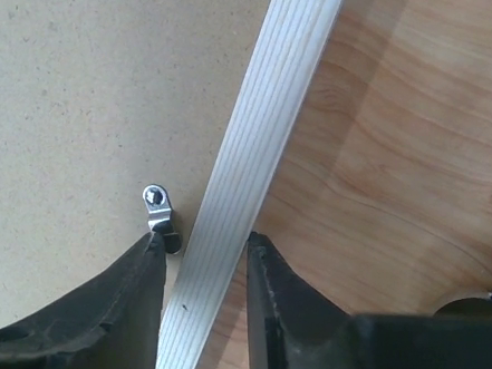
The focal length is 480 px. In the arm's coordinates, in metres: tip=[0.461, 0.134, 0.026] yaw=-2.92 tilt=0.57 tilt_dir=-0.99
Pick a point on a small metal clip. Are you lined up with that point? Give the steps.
Small metal clip: at (155, 195)
Where the gripper would land: (203, 236)
Error right in the image ≈ -0.015 m
Error up in the image ≈ 0.014 m
Image right, in the arm's axes = (cos(yaw), sin(yaw)) = (cos(-2.92), sin(-2.92)) = (-0.976, -0.220)
Image up, in the arm's axes = (-sin(yaw), cos(yaw)) = (0.220, -0.976)
Move = error right × image right + error up × image up = -0.015 × (-0.976, -0.220) + 0.014 × (0.220, -0.976) = (0.018, -0.010) m
Target = tip + move = (0.461, 0.134) + (0.018, -0.010) = (0.479, 0.124) m
Length of the move = √(0.018² + (-0.010)²) = 0.021 m
Lined up (within 0.02 m)? 0.021 ≥ 0.02, so no
